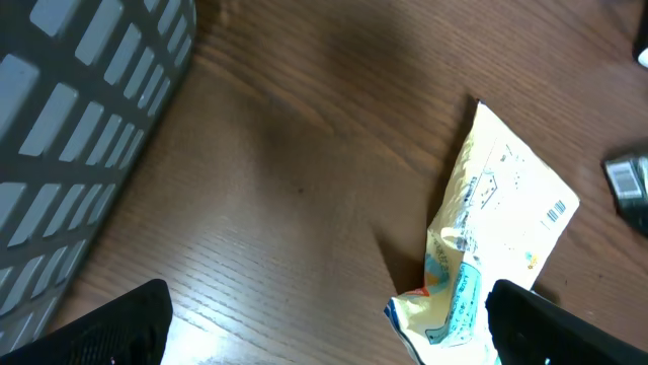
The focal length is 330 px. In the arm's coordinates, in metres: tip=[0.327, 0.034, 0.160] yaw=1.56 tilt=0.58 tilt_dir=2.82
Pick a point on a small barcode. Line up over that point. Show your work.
Small barcode: pixel (557, 211)
Going straight down, the gripper lands at: (283, 244)
Offset right in the picture ≈ 0.218 m
Offset up in the picture ≈ 0.027 m
Picture right, in the arm's axes = (cos(yaw), sin(yaw)) = (cos(1.56), sin(1.56)) = (0.011, 1.000)
Picture up, in the arm's axes = (-sin(yaw), cos(yaw)) = (-1.000, 0.011)
Move = offset right × picture right + offset up × picture up = 0.218 × (0.011, 1.000) + 0.027 × (-1.000, 0.011) = (-0.025, 0.218) m
New position = tip + move = (0.327, 0.034) + (-0.025, 0.218) = (0.302, 0.252) m
Distance to move = √((-0.025)² + 0.218²) = 0.219 m
Lined up to begin with (within 0.02 m)? 0.219 ≥ 0.02, so no
